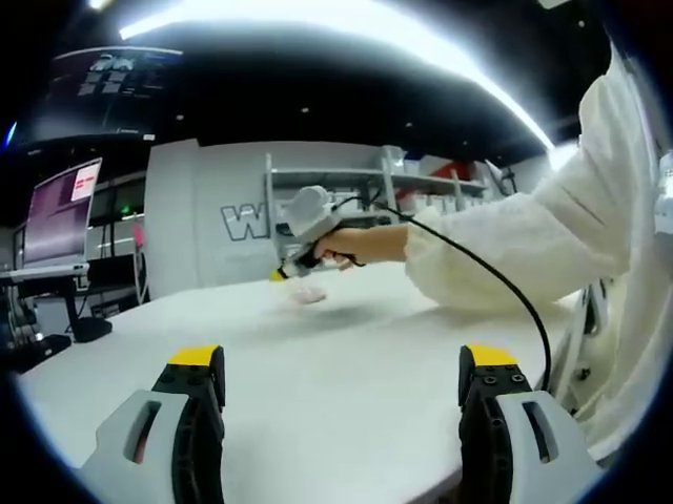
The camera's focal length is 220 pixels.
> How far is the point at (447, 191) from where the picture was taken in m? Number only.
3.93
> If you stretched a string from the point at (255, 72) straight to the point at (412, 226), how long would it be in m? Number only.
2.57
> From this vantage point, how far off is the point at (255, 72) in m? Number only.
1.68
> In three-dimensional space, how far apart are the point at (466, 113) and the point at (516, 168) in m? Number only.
2.65
